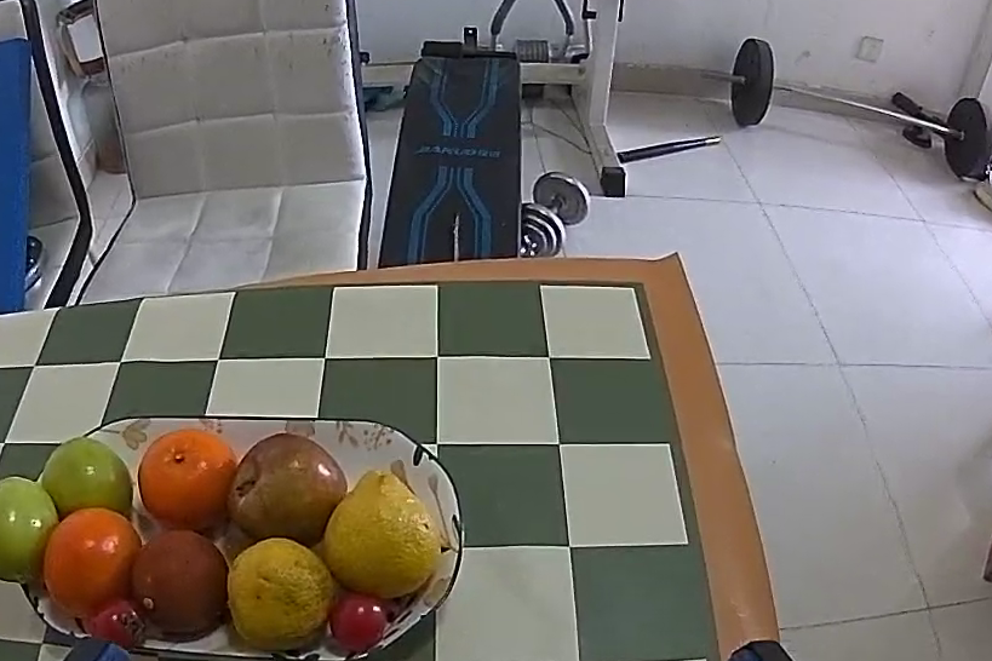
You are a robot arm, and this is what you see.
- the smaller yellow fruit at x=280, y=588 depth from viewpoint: 0.359m
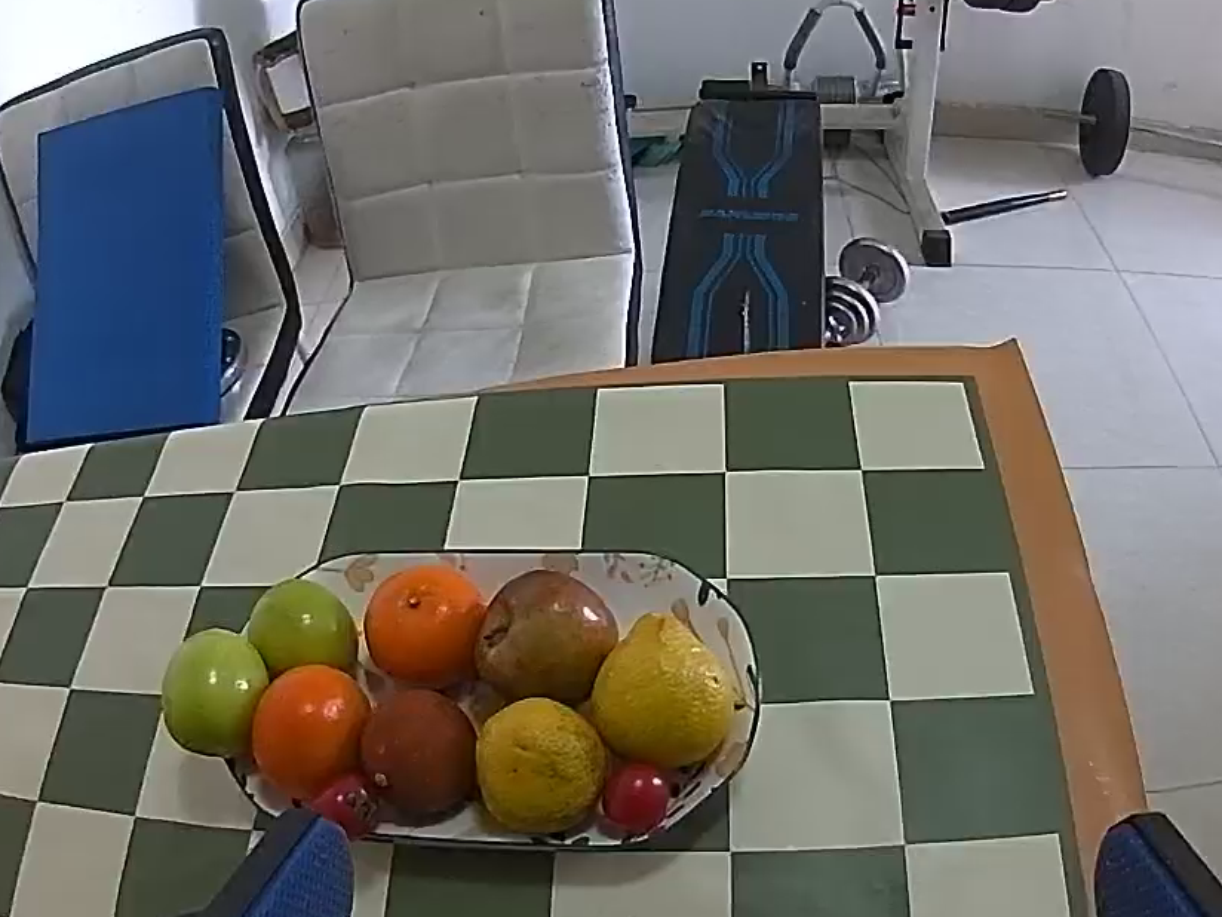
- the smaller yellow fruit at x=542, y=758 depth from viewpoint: 0.363m
